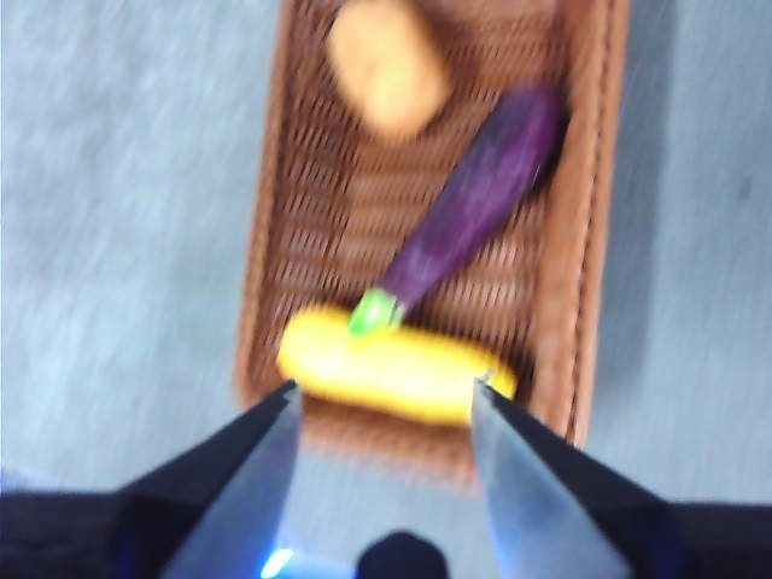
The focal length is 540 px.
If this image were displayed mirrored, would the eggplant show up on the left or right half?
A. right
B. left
B
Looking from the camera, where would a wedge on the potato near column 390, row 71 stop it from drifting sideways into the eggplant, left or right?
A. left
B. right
B
